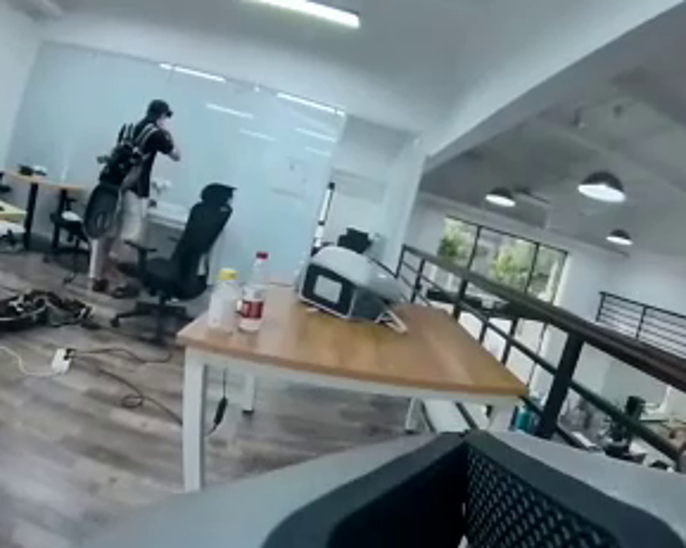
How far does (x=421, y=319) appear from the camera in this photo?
1657 mm

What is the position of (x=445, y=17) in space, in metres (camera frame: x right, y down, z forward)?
(0.993, -2.989, 3.474)

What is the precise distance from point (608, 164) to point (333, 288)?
6.012 m

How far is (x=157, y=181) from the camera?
13.246ft

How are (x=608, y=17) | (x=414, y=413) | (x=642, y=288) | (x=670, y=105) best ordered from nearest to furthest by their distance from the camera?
(x=608, y=17), (x=414, y=413), (x=670, y=105), (x=642, y=288)

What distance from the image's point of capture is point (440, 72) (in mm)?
3979

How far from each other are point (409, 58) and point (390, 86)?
44.6cm

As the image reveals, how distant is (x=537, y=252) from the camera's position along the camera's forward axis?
22.175ft

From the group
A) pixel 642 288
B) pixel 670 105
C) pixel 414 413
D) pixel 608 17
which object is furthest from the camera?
pixel 642 288

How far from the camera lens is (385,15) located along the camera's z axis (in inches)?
150.88

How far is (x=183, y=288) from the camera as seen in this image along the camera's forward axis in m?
2.654

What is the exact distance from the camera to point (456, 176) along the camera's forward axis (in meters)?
6.506

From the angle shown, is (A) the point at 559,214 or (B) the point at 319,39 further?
(A) the point at 559,214

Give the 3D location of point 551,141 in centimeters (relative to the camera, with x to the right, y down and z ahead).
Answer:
(333.7, -224.4, 496.7)

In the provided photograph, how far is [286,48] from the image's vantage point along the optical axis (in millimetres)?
4049

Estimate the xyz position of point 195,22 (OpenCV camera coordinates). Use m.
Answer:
(-2.019, -3.005, 4.014)

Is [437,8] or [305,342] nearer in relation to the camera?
[305,342]

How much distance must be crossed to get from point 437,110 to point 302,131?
1673 mm

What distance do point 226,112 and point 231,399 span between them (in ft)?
11.249

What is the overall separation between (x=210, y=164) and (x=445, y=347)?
153.86 inches

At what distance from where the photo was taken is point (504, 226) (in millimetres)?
6731

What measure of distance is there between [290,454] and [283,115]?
12.283ft
